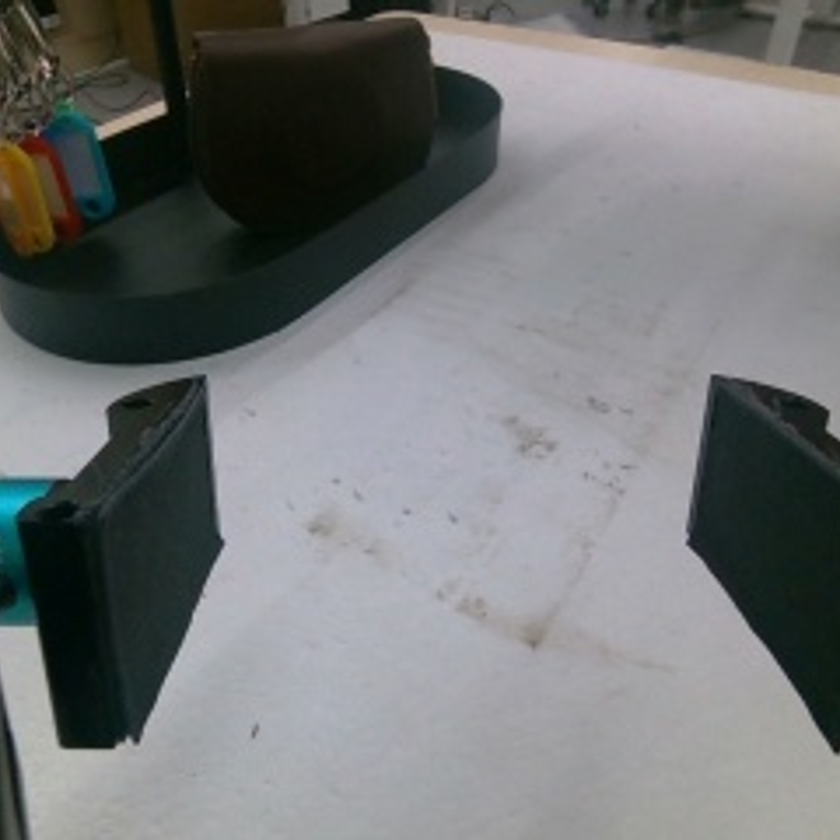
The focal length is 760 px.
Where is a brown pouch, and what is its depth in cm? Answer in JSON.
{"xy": [313, 96], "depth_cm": 31.1}
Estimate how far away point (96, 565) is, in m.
0.07
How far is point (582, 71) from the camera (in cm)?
54.0
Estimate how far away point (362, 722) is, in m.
0.18
